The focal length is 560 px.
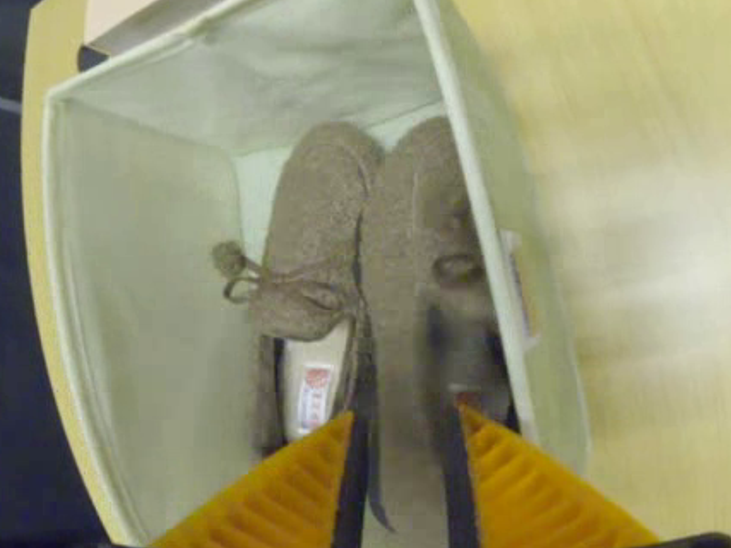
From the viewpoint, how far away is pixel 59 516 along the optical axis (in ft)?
2.740

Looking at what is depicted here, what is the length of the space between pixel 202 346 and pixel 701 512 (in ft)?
1.033

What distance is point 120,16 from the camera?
29.5 cm

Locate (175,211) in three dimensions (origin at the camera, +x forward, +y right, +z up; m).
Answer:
(0.318, -0.113, 0.040)

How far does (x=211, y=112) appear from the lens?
293 millimetres

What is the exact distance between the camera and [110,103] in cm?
26.0

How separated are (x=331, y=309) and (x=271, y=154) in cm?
14.4

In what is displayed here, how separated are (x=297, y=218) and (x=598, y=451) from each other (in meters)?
0.230

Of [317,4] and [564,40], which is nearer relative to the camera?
[317,4]

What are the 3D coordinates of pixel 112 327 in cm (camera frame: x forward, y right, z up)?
(25.8, -12.5, -3.3)

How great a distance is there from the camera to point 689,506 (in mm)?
264

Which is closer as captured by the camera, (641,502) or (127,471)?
(127,471)

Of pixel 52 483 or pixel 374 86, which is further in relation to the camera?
pixel 52 483

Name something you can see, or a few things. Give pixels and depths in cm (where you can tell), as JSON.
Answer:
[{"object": "white fabric storage box", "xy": [146, 307], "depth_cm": 28.4}, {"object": "tied lace", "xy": [295, 290]}]

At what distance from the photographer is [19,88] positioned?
77.4cm

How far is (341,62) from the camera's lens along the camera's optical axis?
0.257 meters

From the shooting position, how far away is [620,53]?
0.285 metres

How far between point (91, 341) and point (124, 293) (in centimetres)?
3.7
